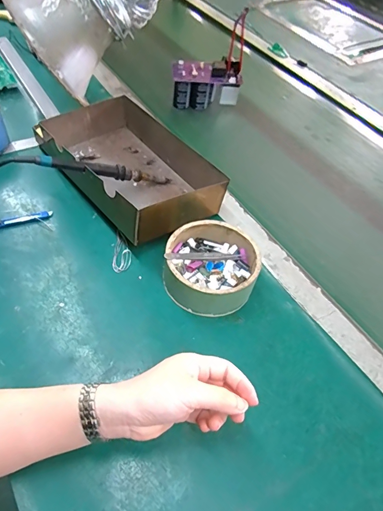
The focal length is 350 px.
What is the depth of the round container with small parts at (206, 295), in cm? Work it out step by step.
Edge pixels: (163, 268), (261, 268)
Physical span ≈ 13.0 cm
Span in the image = 261 - 163 = 98 px
Distance = focal length * physical span / span in the image = 350 * 13.0 / 98 = 46.4 cm
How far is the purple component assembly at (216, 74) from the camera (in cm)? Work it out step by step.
Edge pixels: (244, 9), (235, 104)
Physical span ≈ 18.9 cm
Span in the image = sqrt((244 - 235)^2 + (104 - 9)^2) = 95 px
Distance = focal length * physical span / span in the image = 350 * 18.9 / 95 = 69.6 cm
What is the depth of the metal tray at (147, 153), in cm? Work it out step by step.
Edge pixels: (34, 126), (218, 211)
Physical span ≈ 32.7 cm
Span in the image = sqrt((218 - 34)^2 + (211 - 126)^2) = 203 px
Distance = focal length * physical span / span in the image = 350 * 32.7 / 203 = 56.4 cm
